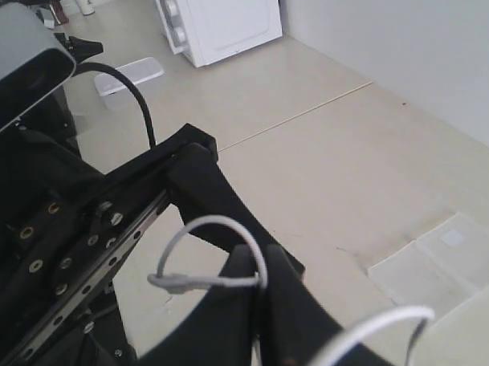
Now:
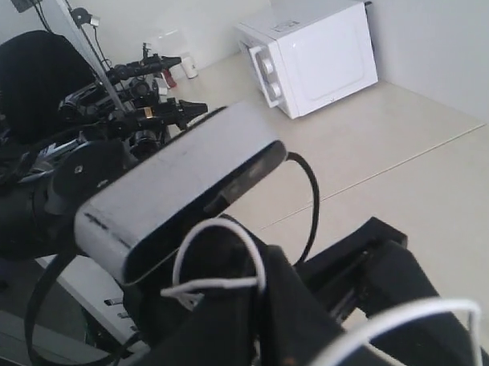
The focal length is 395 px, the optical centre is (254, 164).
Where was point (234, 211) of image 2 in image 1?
hidden
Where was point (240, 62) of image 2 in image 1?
[143, 2]
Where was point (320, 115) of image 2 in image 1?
[225, 66]
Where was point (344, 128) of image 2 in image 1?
[248, 80]
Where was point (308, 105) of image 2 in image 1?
[213, 54]
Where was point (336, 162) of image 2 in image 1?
[238, 113]
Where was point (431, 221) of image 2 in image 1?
[319, 170]
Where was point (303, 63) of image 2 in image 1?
[209, 9]
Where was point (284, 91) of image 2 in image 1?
[189, 36]
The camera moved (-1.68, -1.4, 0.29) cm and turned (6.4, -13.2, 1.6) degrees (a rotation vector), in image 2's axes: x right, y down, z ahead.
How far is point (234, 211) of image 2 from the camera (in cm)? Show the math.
Same point in image 1: hidden, so can't triangulate
Estimated depth ≈ 93.3 cm
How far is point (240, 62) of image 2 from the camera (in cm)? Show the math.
Same point in image 1: (143, 2)
Lens distortion: small
With the camera's turn undone = (143, 2) rotated by (-6.4, 13.2, -1.6) degrees = (236, 58)
Shift in x = 236 − 240 = -4 px, too small to triangulate
Estimated depth ≈ 191.3 cm
